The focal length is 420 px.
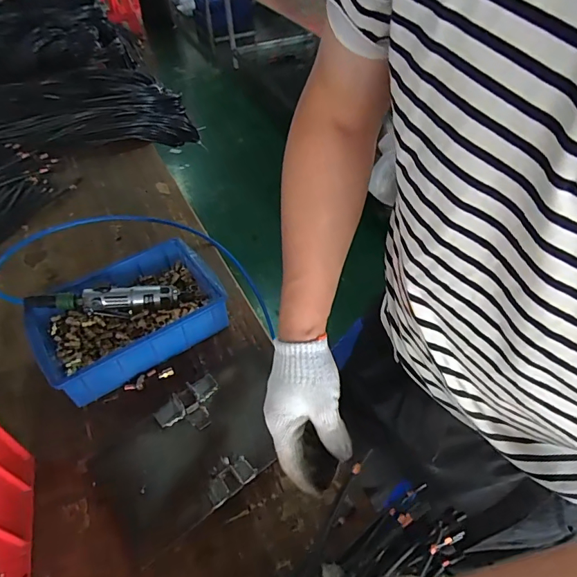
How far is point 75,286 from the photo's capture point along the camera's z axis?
0.723 meters

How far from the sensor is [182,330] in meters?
0.664

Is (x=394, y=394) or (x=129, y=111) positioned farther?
(x=129, y=111)

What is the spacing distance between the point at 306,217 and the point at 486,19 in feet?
0.814

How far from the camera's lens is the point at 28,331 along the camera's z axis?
67.8cm

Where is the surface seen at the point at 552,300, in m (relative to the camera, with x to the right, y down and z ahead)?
(0.150, 0.007, 0.236)

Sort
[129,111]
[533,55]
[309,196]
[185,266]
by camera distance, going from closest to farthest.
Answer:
[533,55] → [309,196] → [185,266] → [129,111]

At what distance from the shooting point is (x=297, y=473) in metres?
0.412

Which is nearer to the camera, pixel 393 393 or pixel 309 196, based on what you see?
pixel 309 196

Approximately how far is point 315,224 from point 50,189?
2.978 feet

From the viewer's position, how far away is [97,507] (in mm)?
550

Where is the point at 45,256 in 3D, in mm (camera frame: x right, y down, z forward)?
(-517, -68, 884)

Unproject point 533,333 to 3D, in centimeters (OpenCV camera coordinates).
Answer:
(15.2, 2.8, 25.8)

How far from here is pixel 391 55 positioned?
255 mm

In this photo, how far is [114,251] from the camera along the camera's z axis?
914mm

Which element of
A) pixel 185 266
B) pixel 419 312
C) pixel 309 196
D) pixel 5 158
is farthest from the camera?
pixel 5 158

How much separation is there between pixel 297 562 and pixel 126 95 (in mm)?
1284

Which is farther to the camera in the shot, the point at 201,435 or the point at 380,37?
the point at 201,435

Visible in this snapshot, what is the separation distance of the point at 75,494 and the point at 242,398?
0.254 metres

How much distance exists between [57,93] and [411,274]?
1293mm

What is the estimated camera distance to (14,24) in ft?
5.405

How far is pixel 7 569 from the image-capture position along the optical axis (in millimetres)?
483

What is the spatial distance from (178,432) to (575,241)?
548 mm
